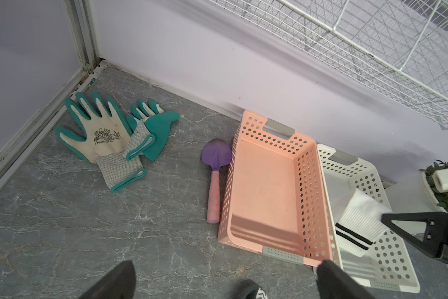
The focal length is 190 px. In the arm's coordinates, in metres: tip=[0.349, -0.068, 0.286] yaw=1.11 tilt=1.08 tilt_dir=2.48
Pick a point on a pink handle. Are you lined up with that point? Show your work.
Pink handle: at (213, 174)
Where the gripper would land if lowered vertically: (163, 288)
Gap right in the image ≈ 0.071 m
Gap up in the image ≈ 0.198 m
Image right, in the arm's axes = (cos(yaw), sin(yaw)) = (cos(1.11), sin(1.11)) = (0.445, 0.896)
Image up, in the arm's axes = (-sin(yaw), cos(yaw)) = (-0.896, 0.445)
Move = gap right × image right + gap up × image up = 0.071 × (0.445, 0.896) + 0.198 × (-0.896, 0.445) = (-0.146, 0.152) m
Goal = tip + move = (0.349, -0.068) + (-0.146, 0.152) = (0.203, 0.084) m
Distance to move = √((-0.146)² + 0.152²) = 0.211 m
Lined up (within 0.02 m)? 0.211 ≥ 0.02, so no
